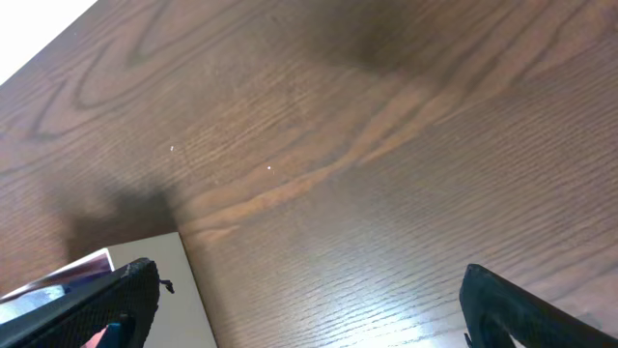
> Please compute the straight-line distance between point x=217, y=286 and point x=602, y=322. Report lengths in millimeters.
It comes to 336 millimeters.
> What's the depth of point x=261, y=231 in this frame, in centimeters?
The depth is 32 centimeters.
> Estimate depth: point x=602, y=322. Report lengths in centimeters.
Around 24 centimeters.
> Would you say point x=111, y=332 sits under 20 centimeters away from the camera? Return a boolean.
true
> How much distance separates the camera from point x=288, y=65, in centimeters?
About 32 centimeters.
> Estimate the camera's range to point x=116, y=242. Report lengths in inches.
Somewhere near 15 inches.
